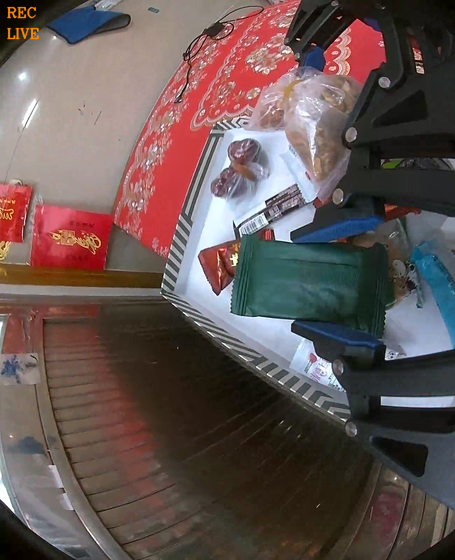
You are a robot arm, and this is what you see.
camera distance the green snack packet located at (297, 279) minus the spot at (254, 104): -0.100 m
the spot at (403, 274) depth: 0.107 m
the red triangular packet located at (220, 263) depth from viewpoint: 0.191 m
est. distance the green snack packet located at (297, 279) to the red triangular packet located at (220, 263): 0.089 m
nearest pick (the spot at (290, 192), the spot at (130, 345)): the spot at (290, 192)
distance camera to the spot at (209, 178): 0.236 m
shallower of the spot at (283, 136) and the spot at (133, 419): the spot at (283, 136)
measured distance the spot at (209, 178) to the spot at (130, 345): 0.356 m
